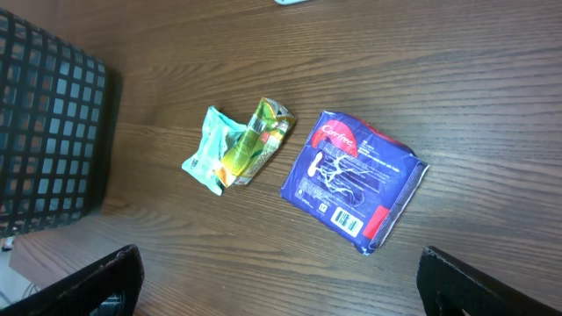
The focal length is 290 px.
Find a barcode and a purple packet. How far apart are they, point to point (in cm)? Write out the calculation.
Barcode: at (344, 219), depth: about 31.4 cm
Purple packet: at (357, 171), depth: about 31.3 cm
Offset across the image: about 5.5 cm
Depth offset = 31.4 - 31.3 = 0.1 cm
Straight-line distance = sqrt(offset across the image^2 + depth offset^2) = sqrt(5.5^2 + 0.1^2) = 5.5 cm
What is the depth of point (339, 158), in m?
0.32
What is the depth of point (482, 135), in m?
0.31
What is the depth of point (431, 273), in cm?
8.6
